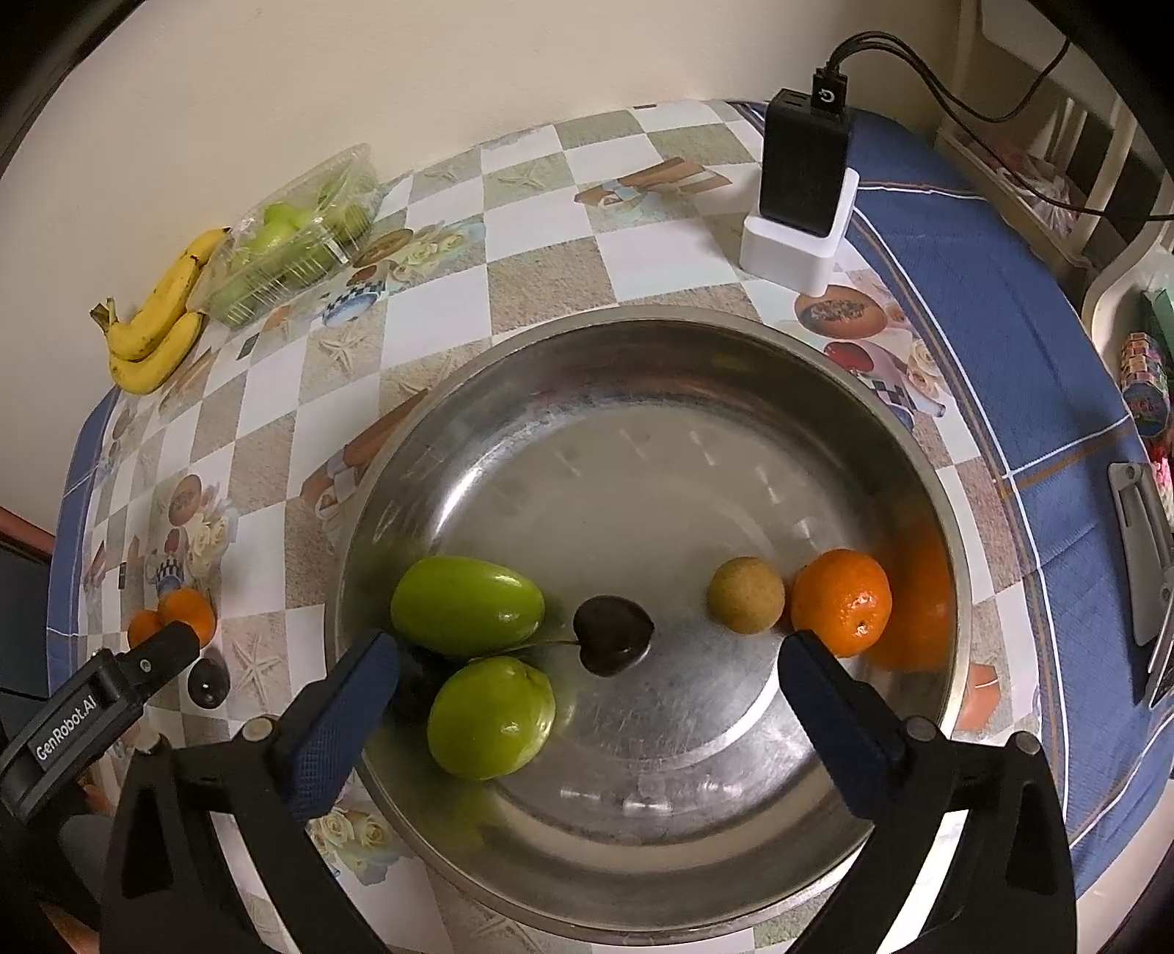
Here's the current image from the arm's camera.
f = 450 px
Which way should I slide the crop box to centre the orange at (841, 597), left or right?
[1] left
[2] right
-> 2
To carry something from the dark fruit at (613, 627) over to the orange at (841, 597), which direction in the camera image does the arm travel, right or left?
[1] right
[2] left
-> 1
